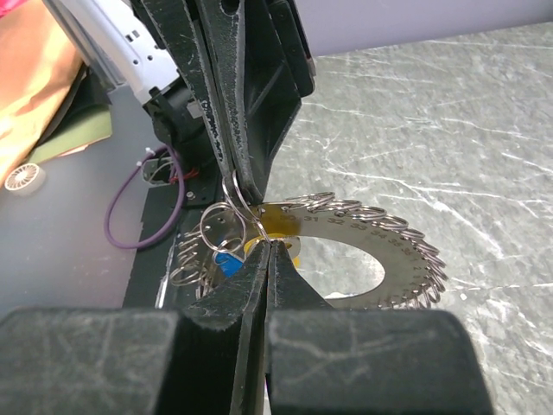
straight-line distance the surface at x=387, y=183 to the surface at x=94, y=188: 47.4 cm
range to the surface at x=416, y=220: 43.8 cm
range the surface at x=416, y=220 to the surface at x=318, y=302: 39.2 cm
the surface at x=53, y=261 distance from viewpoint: 49.4 cm
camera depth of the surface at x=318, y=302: 8.2 cm
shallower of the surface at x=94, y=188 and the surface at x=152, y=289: The surface at x=152, y=289
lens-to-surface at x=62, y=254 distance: 49.9 cm
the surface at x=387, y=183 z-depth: 47.9 cm
